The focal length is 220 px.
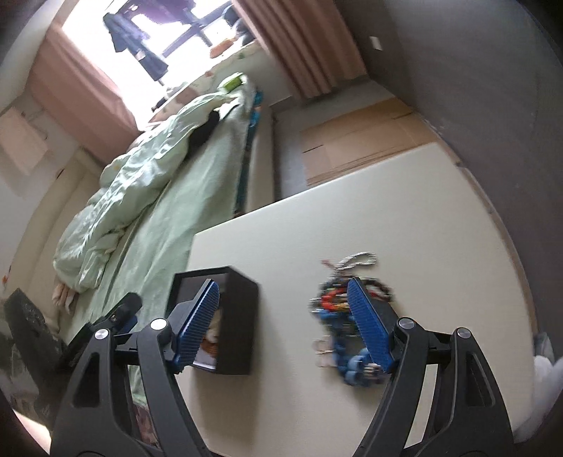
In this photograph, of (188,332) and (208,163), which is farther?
(208,163)

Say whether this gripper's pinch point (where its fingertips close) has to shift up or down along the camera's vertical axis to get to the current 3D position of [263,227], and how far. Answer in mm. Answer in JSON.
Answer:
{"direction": "up", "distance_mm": 34}

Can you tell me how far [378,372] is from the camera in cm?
13.4

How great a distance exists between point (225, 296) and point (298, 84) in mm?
1548

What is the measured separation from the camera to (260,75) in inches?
52.16

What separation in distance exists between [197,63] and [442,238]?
260.3 cm

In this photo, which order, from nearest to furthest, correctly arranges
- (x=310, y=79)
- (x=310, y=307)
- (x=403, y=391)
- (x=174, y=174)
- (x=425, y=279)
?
(x=403, y=391)
(x=425, y=279)
(x=310, y=307)
(x=174, y=174)
(x=310, y=79)

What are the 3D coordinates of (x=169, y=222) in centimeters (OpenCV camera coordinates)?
(-28.3, -0.8, 49.2)

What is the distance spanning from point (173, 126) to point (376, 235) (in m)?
0.83

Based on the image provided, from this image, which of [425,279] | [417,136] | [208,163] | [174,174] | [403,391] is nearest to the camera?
[403,391]

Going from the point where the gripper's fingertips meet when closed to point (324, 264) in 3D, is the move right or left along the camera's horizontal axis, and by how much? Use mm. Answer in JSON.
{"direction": "right", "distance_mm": 45}

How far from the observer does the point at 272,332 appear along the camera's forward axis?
216 mm

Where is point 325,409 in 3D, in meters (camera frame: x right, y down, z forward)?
(0.039, 0.168, 0.141)

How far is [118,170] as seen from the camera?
111.4 centimetres

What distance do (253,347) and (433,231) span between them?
231mm

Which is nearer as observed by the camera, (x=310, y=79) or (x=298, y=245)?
(x=298, y=245)

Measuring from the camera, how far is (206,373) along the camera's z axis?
0.715ft

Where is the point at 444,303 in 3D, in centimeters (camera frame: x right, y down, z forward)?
(14.4, 6.9, 14.3)

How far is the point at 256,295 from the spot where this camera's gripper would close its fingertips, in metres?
0.13

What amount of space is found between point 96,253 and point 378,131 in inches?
56.55

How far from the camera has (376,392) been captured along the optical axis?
0.429ft

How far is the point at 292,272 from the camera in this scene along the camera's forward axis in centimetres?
24.7

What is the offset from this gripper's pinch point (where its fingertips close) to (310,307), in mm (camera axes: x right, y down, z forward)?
(28, 48, 84)

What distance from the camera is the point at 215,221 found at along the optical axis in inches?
18.79

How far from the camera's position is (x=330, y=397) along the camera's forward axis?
0.15 meters

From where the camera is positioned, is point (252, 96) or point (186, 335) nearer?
point (186, 335)

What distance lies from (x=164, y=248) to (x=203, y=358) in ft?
0.92
